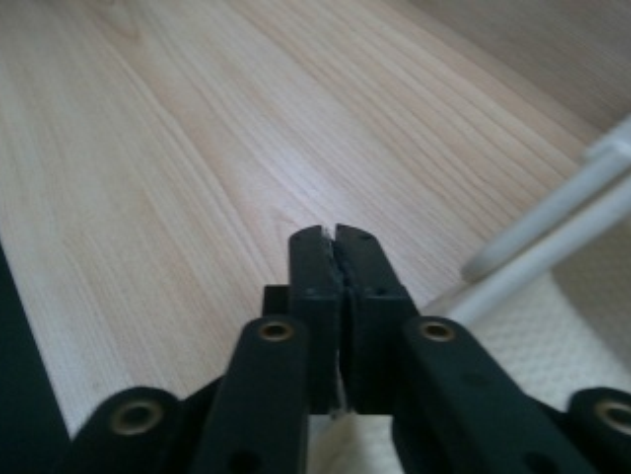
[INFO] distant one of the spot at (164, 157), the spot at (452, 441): The spot at (164, 157)
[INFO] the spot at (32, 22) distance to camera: 239 millimetres
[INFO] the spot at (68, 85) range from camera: 214 millimetres
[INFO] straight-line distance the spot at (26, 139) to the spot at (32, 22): 91 millimetres
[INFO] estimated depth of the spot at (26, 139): 199 millimetres
